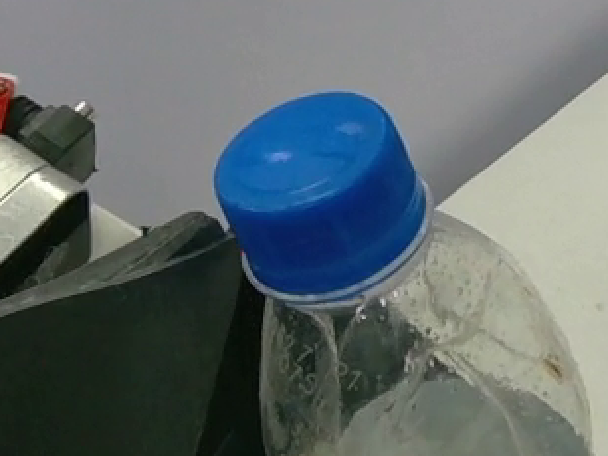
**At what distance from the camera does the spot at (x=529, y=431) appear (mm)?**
149 millimeters

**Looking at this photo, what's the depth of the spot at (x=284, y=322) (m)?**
0.144 meters

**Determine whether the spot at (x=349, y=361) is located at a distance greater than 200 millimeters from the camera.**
nope

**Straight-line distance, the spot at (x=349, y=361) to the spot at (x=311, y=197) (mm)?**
32 millimeters

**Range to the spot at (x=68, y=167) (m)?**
0.201 meters

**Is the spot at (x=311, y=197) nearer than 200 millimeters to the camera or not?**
yep

